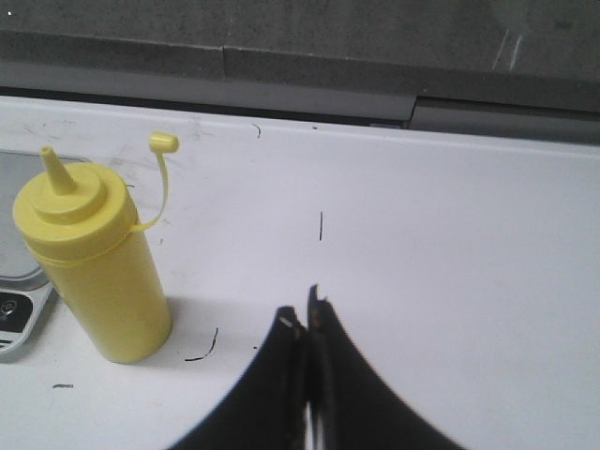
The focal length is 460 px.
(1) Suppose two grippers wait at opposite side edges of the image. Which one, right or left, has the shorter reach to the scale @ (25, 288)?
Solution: left
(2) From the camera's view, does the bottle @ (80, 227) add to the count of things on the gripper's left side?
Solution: yes
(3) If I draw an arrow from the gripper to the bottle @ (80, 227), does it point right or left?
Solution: left
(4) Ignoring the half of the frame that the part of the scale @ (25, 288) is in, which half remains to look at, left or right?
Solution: right
